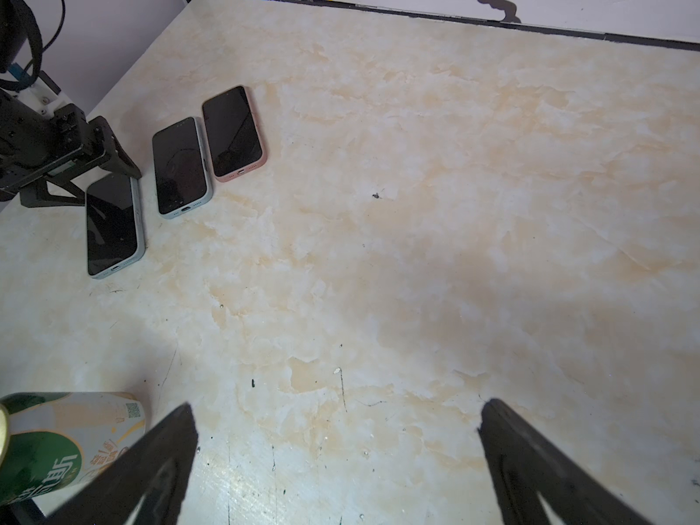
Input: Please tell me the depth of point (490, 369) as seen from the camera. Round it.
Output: Estimated at 26 centimeters.
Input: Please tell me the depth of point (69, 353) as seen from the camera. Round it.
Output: Estimated at 33 centimeters.
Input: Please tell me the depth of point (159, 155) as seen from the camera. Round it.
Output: Estimated at 41 centimeters.
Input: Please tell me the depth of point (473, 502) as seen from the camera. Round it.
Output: Estimated at 23 centimeters.
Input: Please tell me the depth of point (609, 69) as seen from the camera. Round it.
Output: Estimated at 35 centimeters.
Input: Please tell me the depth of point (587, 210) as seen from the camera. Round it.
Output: Estimated at 29 centimeters.
